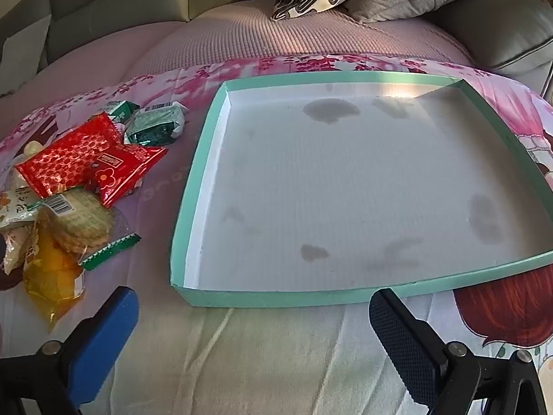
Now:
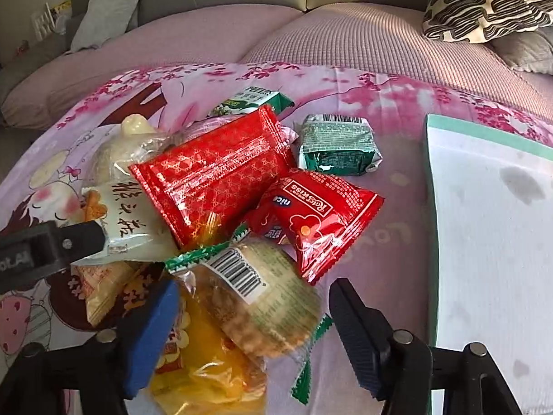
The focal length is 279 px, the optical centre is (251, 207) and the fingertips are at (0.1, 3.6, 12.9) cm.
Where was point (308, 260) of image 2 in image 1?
[106, 195]
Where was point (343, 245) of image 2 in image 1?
[129, 182]
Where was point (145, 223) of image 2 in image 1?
[32, 203]
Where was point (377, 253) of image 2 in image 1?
[171, 188]
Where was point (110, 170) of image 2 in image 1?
[16, 181]
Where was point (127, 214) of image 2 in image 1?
[21, 201]
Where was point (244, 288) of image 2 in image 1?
[59, 210]
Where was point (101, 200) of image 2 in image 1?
[8, 196]
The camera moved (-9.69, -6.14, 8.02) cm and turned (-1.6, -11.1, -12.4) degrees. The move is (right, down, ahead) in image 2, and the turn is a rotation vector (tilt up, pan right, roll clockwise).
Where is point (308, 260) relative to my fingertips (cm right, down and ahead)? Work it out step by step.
In image 1: (106, 195)
Lens distortion: too large to triangulate
Depth: about 13.3 cm
Right of the camera = (x - centre x) * depth / focal length = (308 - 251) * 13.3 / 279 = 2.7 cm
Down from the camera = (y - centre y) * depth / focal length = (260 - 207) * 13.3 / 279 = 2.5 cm
From the fingertips = (right, down, depth) - fingertips = (2.7, 2.5, 13.3) - (0.1, 3.6, 12.9) = (2.6, -1.1, 0.4) cm
Between the fingers? maybe
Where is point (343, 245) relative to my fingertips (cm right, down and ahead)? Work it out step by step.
In image 1: (129, 182)
Lens distortion: too large to triangulate
Depth: about 14.0 cm
Right of the camera: about 4.8 cm
Down from the camera: about 2.0 cm
From the fingertips = (right, down, depth) - fingertips = (4.8, 2.0, 14.0) - (0.1, 3.6, 12.9) = (4.7, -1.6, 1.1) cm
Between the fingers? maybe
